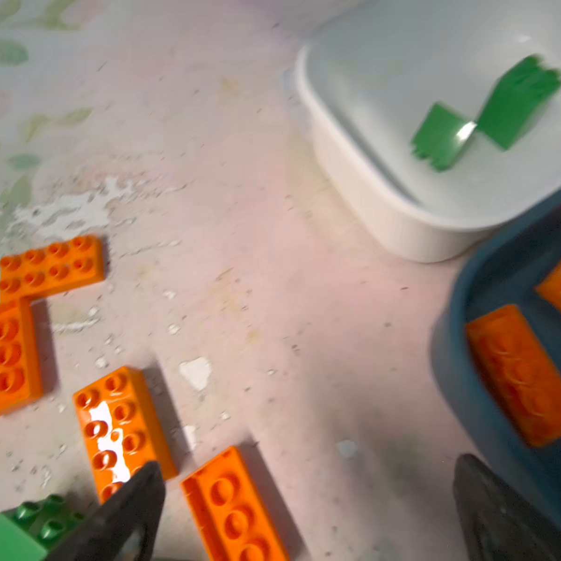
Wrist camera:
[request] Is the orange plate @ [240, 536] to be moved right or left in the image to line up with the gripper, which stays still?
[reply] Right
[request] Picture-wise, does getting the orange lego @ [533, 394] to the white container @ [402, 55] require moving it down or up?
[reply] Up
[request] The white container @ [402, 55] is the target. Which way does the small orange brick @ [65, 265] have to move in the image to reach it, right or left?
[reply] Right
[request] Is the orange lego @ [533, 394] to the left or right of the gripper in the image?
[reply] Right
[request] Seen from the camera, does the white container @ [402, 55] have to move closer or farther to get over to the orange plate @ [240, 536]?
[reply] Closer
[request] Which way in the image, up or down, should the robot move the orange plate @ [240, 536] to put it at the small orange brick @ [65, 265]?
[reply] Up
